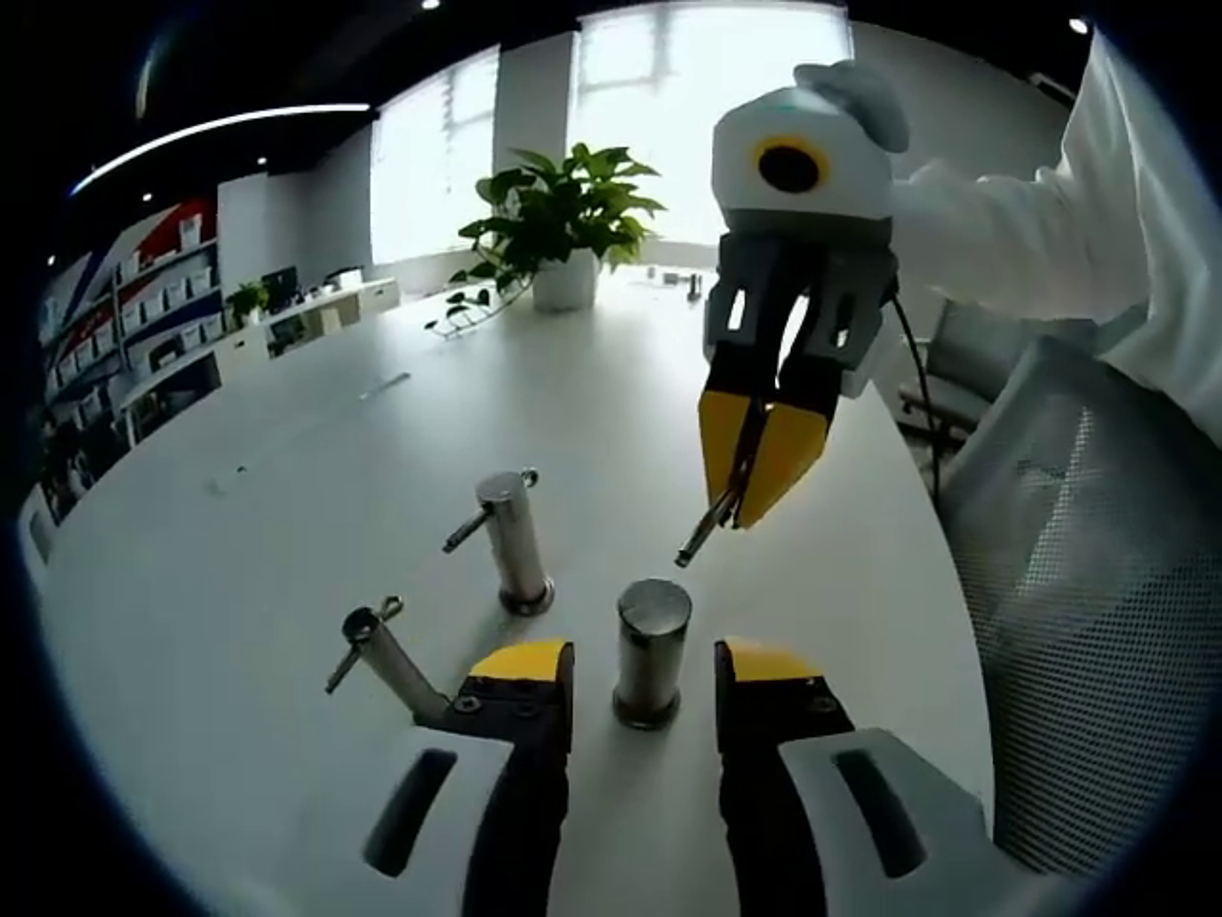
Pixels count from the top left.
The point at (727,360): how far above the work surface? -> about 4.1 inches
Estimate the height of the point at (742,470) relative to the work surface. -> about 2.9 inches
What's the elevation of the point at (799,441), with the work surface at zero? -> about 3.5 inches
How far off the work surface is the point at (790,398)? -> about 3.9 inches
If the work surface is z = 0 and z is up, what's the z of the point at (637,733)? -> about 0.0 inches
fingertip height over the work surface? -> about 1.6 inches
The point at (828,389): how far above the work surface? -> about 4.1 inches
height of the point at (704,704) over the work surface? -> about 0.0 inches
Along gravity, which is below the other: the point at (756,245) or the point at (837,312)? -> the point at (837,312)
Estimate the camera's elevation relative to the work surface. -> about 6.0 inches
